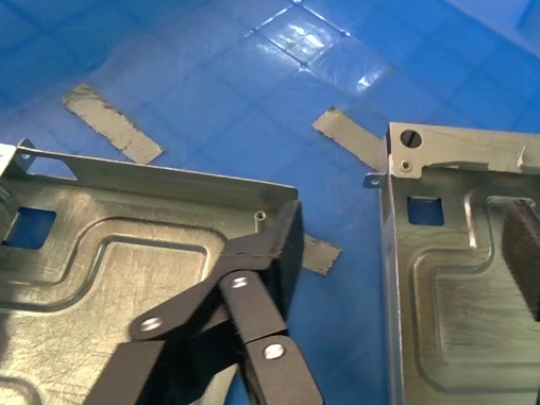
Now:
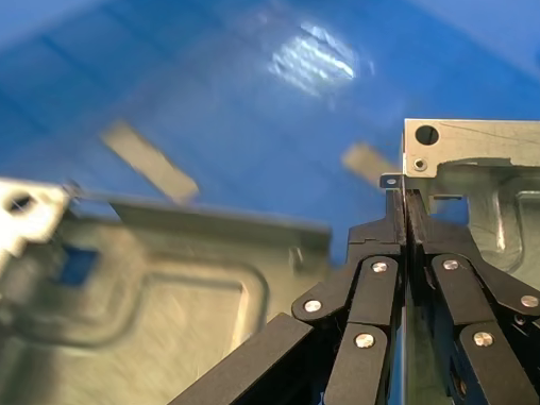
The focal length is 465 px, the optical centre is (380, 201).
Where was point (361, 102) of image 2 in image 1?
[336, 68]
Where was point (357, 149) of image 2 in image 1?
[330, 115]
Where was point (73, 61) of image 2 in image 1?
[34, 21]
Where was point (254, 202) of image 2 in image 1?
[221, 166]
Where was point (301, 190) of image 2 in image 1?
[270, 155]
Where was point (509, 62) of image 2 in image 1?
[489, 30]
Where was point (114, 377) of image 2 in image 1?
[68, 340]
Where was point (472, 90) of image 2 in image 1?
[450, 58]
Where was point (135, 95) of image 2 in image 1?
[99, 57]
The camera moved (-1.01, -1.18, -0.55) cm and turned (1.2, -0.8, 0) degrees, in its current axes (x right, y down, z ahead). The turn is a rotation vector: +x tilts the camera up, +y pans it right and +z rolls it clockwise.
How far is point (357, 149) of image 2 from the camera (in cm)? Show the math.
Same point in image 1: (330, 115)
Lens distortion: small
With the camera's turn undone = (330, 115) rotated by (-1.2, 0.8, 0) degrees = (337, 125)
Parallax in y = 125 - 149 = -24 px
Pixels from centre = 125 - 201 = -76 px
Depth = (focal length * move down - pixels from centre * move ahead) / parallax = (465 * (-1.18) - (-76) * (-0.55)) / (-24) = (-548.7 - 41.8) / (-24) = -590.5 / (-24) = 24.6 cm
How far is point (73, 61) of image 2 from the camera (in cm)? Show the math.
Same point in image 1: (34, 21)
Lens distortion: small
With the camera's turn undone = (34, 21) rotated by (-1.2, 0.8, 0) degrees = (47, 34)
Parallax in y = 34 - 61 = -27 px
Pixels from centre = 34 - 201 = -167 px
Depth = (focal length * move down - pixels from centre * move ahead) / parallax = (465 * (-1.18) - (-167) * (-0.55)) / (-27) = (-548.7 - 91.85) / (-27) = -640.55 / (-27) = 23.7 cm
